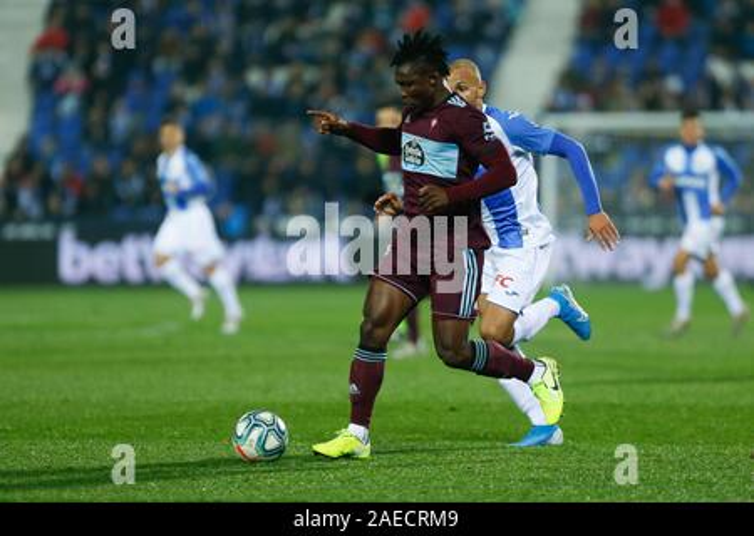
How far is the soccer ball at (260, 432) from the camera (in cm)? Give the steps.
Endpoints: (232, 435), (288, 435)
Physical size: about 29.2 cm
Size in the image = 288 - 232 = 56 px
Focal length: about 3120 px
Depth = focal length * physical size / size in the image = 3120 * 29.2 / 56 = 1626.9 cm
